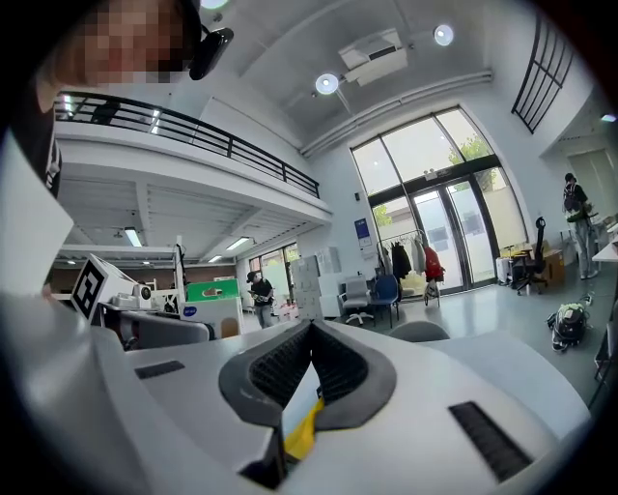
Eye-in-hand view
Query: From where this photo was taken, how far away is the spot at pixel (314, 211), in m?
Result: 3.376 meters
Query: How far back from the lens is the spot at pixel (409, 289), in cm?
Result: 307.7 centimeters
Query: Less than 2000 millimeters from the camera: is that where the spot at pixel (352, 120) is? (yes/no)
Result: no
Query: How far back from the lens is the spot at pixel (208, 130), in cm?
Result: 181.5 centimeters
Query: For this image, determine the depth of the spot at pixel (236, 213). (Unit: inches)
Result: 117.5 inches
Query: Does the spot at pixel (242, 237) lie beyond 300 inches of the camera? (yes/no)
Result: no
